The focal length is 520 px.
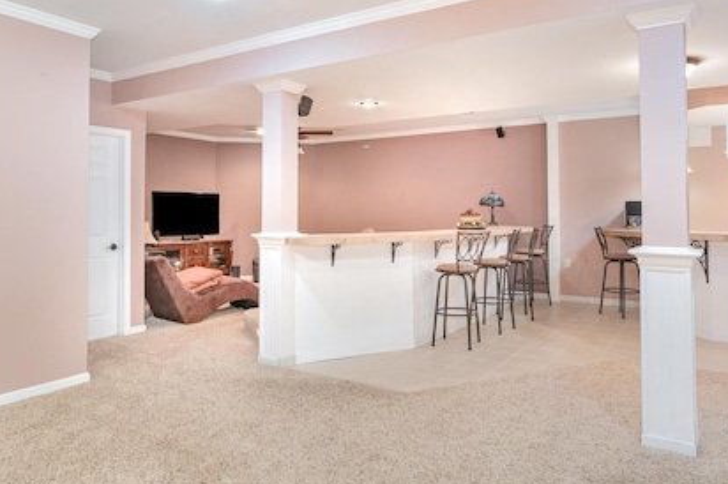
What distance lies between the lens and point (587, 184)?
654cm

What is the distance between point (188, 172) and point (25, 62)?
14.7 ft

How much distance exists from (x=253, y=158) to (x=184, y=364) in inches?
191

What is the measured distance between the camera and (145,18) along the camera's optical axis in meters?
3.41

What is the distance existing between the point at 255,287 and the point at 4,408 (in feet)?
10.7

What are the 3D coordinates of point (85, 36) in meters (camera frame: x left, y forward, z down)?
(1.94, 3.55, -1.43)

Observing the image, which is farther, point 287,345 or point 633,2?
point 287,345

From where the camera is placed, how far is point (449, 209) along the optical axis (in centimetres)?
763

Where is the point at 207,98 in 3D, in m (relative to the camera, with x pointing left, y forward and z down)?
(1.38, 4.53, -1.26)

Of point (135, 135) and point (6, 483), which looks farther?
point (135, 135)

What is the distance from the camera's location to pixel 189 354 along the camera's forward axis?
425 cm

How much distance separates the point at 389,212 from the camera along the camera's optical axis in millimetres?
8174

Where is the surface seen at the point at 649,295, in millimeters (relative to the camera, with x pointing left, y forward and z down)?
(-1418, 2617, 270)

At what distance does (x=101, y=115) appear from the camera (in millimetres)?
4763

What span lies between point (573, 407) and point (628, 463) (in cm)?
68

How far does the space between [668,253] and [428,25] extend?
6.06ft

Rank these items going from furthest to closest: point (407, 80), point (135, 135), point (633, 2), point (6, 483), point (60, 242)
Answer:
point (135, 135) → point (407, 80) → point (60, 242) → point (633, 2) → point (6, 483)

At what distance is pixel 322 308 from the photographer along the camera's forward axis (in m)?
4.05

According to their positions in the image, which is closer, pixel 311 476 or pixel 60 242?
pixel 311 476

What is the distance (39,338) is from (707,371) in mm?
4597

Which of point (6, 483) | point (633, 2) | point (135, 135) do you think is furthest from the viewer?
point (135, 135)

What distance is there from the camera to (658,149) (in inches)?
101

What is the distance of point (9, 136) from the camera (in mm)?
3166
